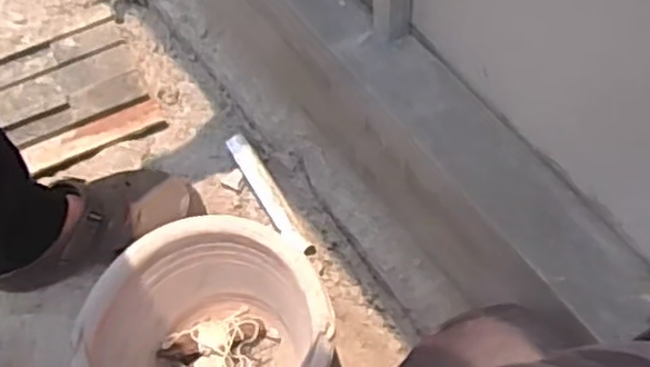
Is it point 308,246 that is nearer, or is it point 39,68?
point 308,246

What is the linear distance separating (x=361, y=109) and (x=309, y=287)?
20.0 centimetres

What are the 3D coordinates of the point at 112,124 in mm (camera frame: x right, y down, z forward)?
(-286, -80, 1051)

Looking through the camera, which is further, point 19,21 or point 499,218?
point 19,21

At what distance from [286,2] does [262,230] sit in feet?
0.817

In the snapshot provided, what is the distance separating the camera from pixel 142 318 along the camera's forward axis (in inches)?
32.94

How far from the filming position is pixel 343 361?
0.878 meters

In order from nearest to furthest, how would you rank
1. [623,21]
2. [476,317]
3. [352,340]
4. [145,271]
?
[623,21]
[476,317]
[145,271]
[352,340]

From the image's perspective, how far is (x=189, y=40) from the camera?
1.081 meters

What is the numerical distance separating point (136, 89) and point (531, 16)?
2.108 ft

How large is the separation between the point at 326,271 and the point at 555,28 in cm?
45.3

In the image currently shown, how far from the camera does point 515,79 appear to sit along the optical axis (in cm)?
67.8

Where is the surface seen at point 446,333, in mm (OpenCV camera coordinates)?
(103, 126, 607)

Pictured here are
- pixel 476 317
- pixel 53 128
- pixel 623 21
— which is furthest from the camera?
pixel 53 128

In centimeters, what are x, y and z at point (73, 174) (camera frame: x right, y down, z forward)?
(-32.6, -1.1, 101.2)

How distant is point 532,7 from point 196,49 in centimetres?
59.2

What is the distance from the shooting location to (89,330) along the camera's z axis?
75.3cm

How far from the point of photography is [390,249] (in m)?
0.875

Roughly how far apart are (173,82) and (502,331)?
0.676m

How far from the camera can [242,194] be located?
993mm

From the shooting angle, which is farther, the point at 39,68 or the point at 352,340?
the point at 39,68

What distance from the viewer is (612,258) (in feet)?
2.112

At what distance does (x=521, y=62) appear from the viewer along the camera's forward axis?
660mm
